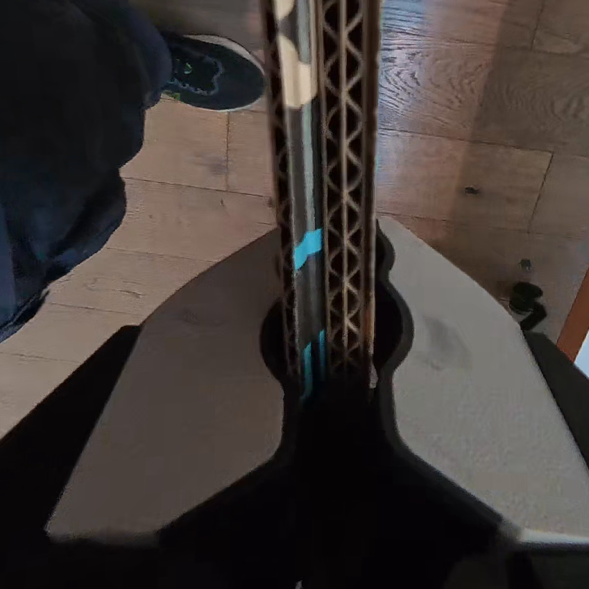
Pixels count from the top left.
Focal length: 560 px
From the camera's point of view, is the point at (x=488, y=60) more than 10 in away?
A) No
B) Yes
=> B
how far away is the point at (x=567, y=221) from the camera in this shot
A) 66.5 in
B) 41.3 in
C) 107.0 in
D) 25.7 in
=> B
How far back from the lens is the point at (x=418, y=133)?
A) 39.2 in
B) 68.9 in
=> A
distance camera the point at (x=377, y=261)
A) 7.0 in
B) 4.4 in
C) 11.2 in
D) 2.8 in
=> B
